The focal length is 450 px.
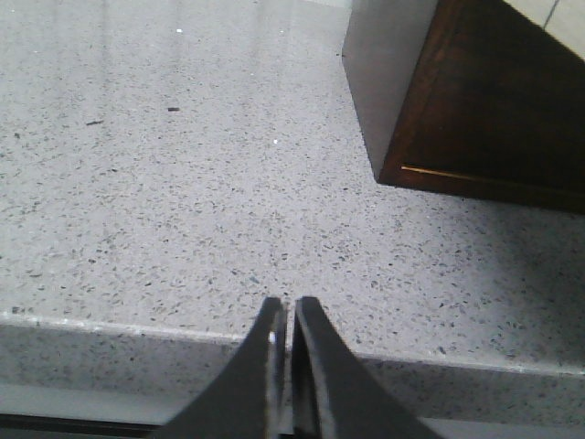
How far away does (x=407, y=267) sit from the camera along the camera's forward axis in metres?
0.216

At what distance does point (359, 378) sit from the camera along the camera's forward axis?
0.253 ft

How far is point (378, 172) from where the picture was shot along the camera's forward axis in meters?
0.275

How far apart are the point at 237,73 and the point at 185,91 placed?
0.223ft

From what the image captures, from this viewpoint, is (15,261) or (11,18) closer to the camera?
(15,261)

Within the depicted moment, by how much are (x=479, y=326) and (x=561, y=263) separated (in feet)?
0.265

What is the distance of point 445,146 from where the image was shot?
0.857ft

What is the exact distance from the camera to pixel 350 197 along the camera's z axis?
0.850 feet

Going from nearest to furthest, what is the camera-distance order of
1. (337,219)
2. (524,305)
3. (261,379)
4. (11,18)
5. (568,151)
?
(261,379)
(524,305)
(337,219)
(568,151)
(11,18)

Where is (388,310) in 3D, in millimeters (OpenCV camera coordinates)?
(40, 46, 191)

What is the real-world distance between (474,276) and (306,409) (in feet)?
0.523

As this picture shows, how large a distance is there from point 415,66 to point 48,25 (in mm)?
345

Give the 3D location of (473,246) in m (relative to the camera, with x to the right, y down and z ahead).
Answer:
(0.095, 0.024, 0.239)

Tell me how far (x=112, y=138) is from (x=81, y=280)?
115mm

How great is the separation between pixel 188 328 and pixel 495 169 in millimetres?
200

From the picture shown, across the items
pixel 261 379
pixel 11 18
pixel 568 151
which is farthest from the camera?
pixel 11 18

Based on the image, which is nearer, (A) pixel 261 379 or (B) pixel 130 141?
(A) pixel 261 379

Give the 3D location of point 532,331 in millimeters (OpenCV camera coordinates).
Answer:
(103, 56, 195)

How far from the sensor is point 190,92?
34.3cm

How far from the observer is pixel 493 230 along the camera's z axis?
25.4 cm

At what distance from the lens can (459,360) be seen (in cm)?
17.6

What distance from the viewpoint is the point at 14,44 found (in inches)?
14.19

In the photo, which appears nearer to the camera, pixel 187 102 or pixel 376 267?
pixel 376 267
